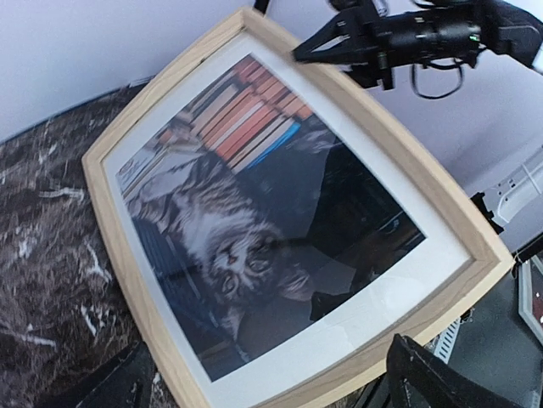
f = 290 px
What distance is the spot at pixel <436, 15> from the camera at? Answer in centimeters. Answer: Approximately 21.3 cm.
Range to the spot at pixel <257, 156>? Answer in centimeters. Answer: Roughly 29.2 cm.
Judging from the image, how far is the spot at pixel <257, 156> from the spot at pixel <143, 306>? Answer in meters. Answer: 0.204 m
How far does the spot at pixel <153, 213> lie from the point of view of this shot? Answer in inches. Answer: 12.7 in or so.
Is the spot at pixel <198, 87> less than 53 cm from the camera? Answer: yep
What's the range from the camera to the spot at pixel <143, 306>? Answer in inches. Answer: 11.4 in.
